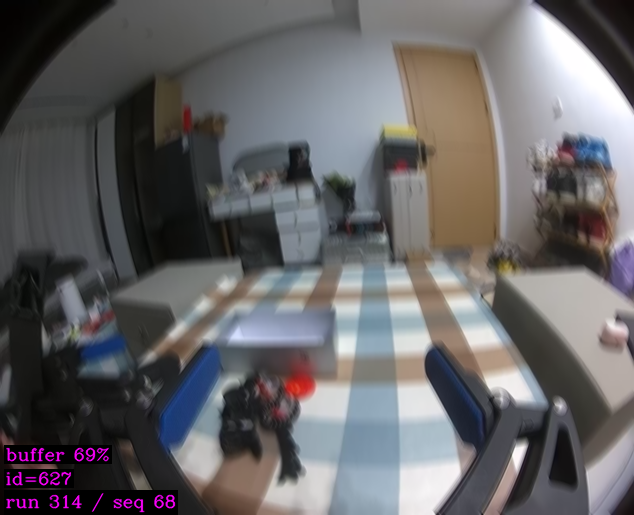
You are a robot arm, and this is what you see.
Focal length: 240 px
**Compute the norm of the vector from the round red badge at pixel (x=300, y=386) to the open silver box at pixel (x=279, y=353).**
About 5.5 cm.

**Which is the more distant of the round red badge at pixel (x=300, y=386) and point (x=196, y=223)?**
Point (x=196, y=223).

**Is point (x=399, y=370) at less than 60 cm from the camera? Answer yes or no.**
Yes.

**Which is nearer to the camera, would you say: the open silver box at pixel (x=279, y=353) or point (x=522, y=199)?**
The open silver box at pixel (x=279, y=353).

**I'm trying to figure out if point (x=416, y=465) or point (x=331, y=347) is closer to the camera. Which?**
Point (x=416, y=465).

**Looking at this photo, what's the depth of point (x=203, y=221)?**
About 192.1 cm.

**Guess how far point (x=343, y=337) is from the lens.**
About 41.5 cm.

